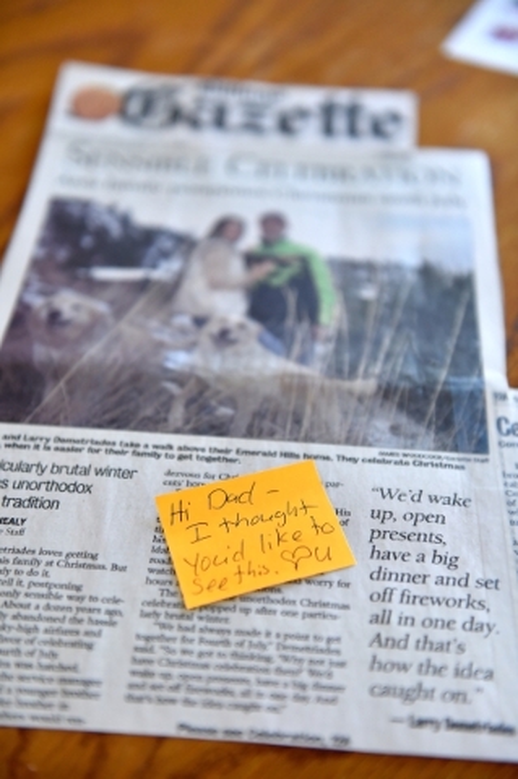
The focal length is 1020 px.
From the camera, how far is pixel (408, 193)? Answer in cm.
=> 37.9
Give me the difference in range between pixel (414, 327) and pixel (30, 583), the first being farther. Answer in cm.
=> 5.2
Give an estimate of the distance between pixel (169, 622) and the yellow sticky note seen at (252, 533). Answer in cm.
=> 3.5
Determine the distance from pixel (30, 583) to pixel (408, 193). Answer in cm.
=> 19.6
What's the depth of pixel (169, 622) in this frame? Answer in cm.
=> 28.9
What is the depth value of the yellow sticky note seen at (252, 533)? Answer in cm.
=> 30.2
